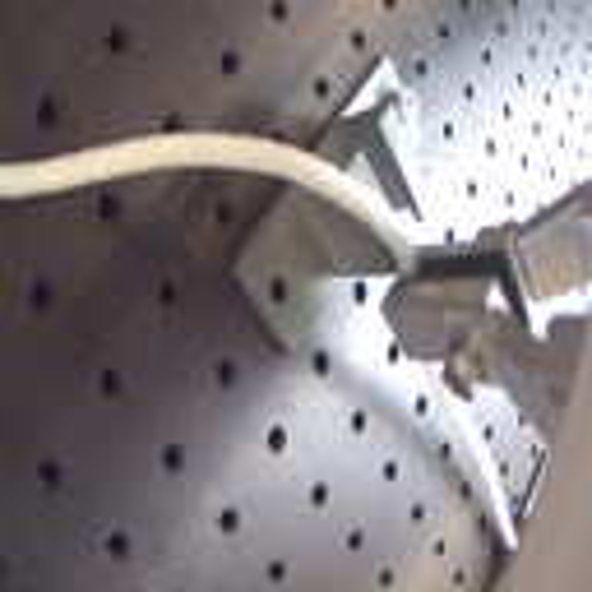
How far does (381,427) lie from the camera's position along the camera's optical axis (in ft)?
0.572

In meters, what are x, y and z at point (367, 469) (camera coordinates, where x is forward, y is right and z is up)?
(0.171, 0.024, -0.046)

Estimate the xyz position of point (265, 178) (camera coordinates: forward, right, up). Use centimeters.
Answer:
(14.3, -1.0, 2.7)

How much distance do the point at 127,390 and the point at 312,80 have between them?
92mm

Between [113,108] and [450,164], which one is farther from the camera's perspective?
[450,164]

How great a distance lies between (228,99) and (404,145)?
52mm

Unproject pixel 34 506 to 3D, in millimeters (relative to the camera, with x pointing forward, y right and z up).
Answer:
(105, -66, -39)

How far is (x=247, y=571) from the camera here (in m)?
0.142

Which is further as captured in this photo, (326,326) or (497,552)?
(497,552)

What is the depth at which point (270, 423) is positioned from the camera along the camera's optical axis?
0.479ft

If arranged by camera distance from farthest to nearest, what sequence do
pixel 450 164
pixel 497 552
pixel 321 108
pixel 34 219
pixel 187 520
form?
pixel 497 552
pixel 450 164
pixel 321 108
pixel 187 520
pixel 34 219

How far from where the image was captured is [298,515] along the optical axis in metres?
0.153

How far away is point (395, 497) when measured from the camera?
18.0cm

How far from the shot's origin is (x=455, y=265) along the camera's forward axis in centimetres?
12.3

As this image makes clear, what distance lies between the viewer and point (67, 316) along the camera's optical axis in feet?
0.361

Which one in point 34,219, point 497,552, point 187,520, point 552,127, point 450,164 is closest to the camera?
point 34,219

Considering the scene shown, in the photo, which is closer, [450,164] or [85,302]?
[85,302]

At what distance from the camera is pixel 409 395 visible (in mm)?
182

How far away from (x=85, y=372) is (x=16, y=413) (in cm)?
1.9

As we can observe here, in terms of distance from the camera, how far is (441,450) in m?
0.203

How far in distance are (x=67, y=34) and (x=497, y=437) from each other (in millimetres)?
219

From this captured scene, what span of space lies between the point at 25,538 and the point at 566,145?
311 mm
